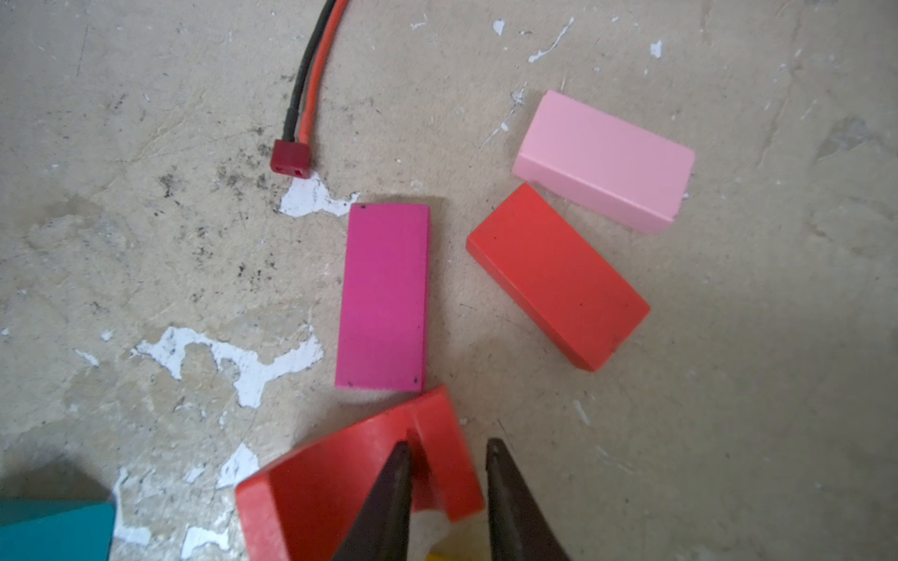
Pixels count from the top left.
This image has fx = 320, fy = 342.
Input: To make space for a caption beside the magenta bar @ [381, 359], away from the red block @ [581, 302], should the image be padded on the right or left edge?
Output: Left.
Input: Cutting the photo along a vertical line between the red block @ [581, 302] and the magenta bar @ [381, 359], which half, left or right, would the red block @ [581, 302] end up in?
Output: Right.
